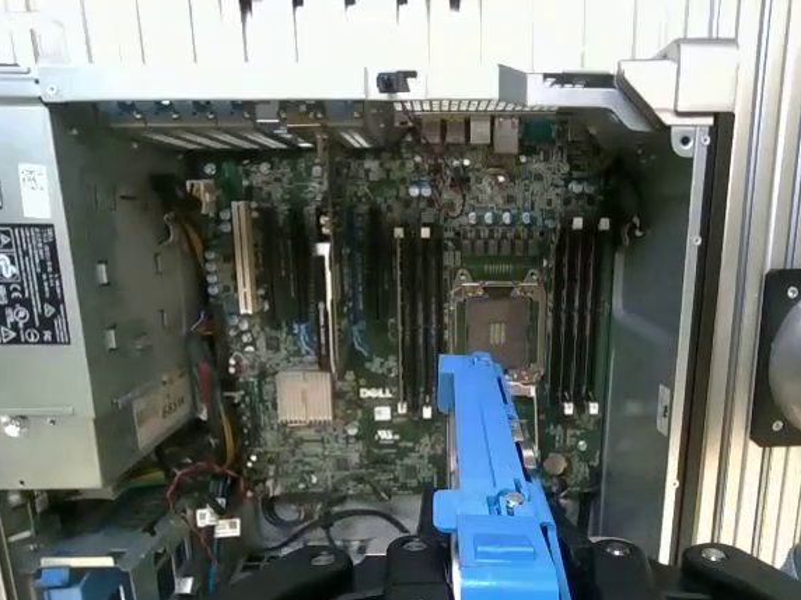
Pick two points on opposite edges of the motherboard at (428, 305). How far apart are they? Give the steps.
Actual size ≈ 32.2 cm
Opposite edges: (211, 308), (608, 303)
Size in the image = √((608 - 211)² + (308 - 303)²) = 397 px
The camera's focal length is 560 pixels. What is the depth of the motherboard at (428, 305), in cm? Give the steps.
Distance from the camera = focal length · actual size / size in the image = 560 · 32.2 / 397 = 45.4 cm
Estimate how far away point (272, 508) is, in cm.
49.6
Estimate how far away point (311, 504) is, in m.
0.491
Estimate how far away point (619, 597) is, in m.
0.094
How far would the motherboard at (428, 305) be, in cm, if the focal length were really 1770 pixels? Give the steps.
Distance from the camera = focal length · actual size / size in the image = 1770 · 32.2 / 397 = 143.6 cm
